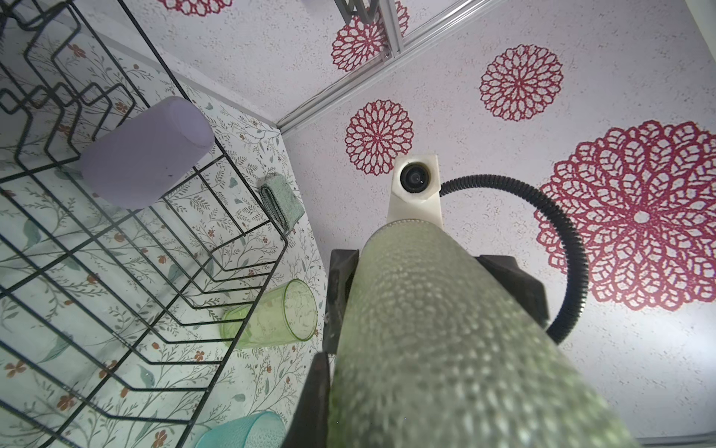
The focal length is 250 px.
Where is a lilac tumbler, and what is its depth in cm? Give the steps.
Position in the image: (138, 159)
Endpoints: (96, 192), (203, 115)
Apparent span = √((203 - 96)² + (192 - 115)²) = 132 px
Physical span ≈ 14.5 cm
Distance = focal length × physical span / apparent span = 250 × 14.5 / 132 = 27.5 cm
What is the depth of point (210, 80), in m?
0.585
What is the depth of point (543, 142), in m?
0.597
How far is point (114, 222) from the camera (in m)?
0.315
